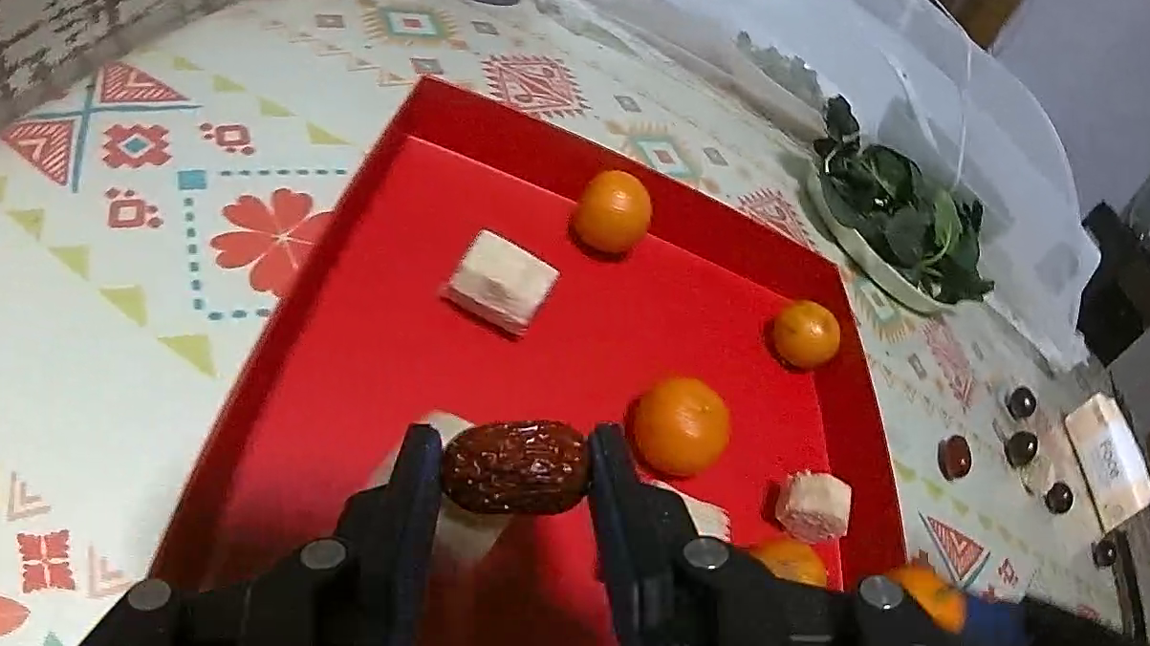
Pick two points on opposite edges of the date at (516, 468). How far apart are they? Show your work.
Real size ≈ 2.0 cm
Edges: (516, 420), (516, 516)
Size in pixels = 516 − 420 = 96 px
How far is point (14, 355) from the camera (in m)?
0.136
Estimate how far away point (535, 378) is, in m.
0.207
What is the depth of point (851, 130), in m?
0.392
